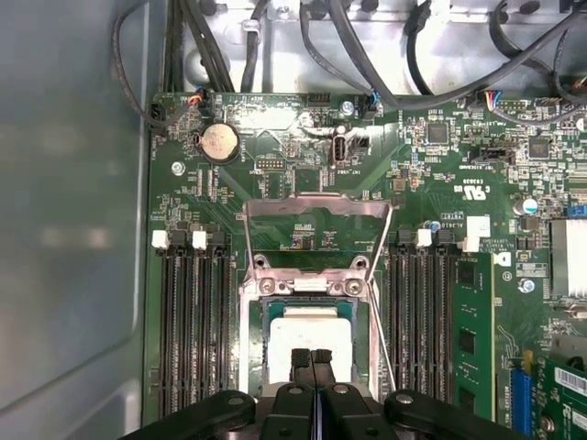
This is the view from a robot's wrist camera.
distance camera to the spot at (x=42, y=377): 12 cm
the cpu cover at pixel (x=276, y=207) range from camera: 20 cm
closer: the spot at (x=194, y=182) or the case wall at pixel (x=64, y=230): The case wall at pixel (x=64, y=230)
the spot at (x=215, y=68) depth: 22 cm
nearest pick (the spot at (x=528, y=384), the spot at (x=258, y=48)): The spot at (x=528, y=384)
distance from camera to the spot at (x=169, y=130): 21 cm
